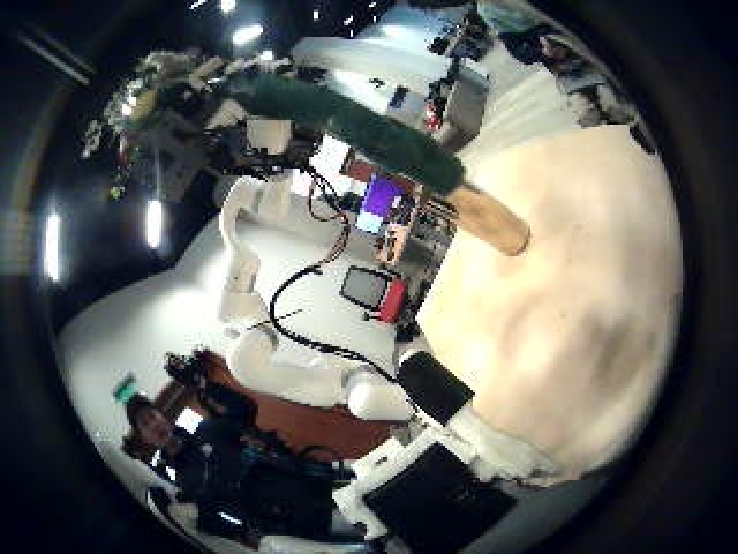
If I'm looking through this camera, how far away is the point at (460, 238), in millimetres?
632 millimetres
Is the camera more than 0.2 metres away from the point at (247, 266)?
yes
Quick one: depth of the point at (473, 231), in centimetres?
35.2 centimetres
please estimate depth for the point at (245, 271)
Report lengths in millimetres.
324 millimetres
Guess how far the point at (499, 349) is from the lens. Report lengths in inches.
12.4 inches
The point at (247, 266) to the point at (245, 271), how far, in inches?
0.4 inches
